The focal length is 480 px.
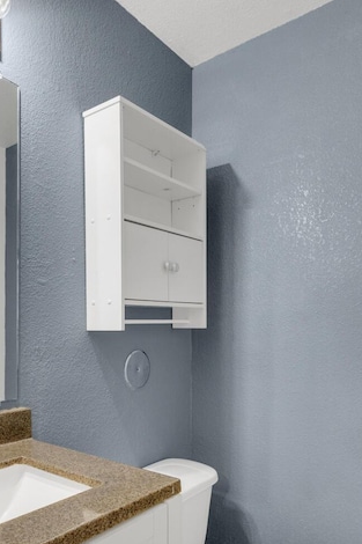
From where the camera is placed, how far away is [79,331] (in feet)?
4.96

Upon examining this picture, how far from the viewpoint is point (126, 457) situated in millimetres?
1659

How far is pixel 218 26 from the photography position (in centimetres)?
198

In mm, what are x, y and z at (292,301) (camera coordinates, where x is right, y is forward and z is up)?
(404, 1842, -124)

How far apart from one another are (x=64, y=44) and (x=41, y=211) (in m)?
0.56

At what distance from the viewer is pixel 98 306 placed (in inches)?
59.4

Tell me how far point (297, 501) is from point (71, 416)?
925mm

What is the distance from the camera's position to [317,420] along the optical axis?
1.74 metres

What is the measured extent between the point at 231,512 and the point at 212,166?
56.9 inches

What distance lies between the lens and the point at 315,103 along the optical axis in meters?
1.89

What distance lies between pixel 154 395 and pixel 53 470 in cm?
81

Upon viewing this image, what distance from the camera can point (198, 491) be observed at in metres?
1.56

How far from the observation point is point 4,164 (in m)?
1.32

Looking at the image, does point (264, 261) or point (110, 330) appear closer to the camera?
point (110, 330)

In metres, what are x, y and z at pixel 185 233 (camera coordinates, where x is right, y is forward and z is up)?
(0.01, 1.82, 0.13)

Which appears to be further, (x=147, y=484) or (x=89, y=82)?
(x=89, y=82)

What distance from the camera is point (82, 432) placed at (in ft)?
4.87

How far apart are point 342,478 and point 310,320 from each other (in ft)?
1.86

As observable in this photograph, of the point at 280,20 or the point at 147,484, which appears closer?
the point at 147,484

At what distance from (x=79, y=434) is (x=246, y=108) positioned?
4.68ft

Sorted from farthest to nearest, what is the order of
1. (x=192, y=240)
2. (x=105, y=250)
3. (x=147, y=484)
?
1. (x=192, y=240)
2. (x=105, y=250)
3. (x=147, y=484)

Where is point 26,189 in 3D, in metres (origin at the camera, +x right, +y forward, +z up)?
(-0.46, 1.39, 0.24)

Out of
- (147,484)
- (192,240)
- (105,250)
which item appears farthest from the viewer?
(192,240)
